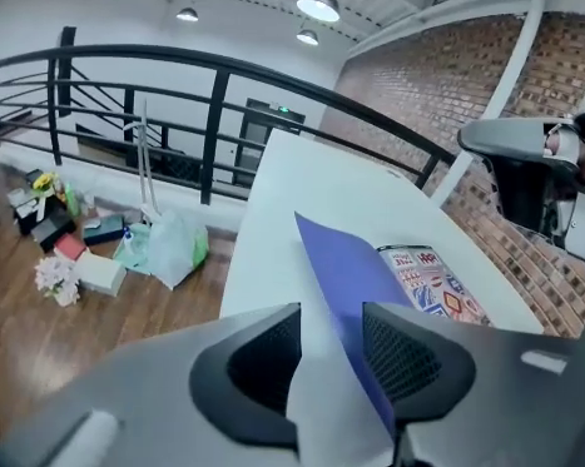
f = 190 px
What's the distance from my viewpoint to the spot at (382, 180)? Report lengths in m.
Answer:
Its depth is about 0.559 meters.
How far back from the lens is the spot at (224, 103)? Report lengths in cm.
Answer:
Looks like 85.5 centimeters.
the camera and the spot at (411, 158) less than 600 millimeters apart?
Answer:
nope
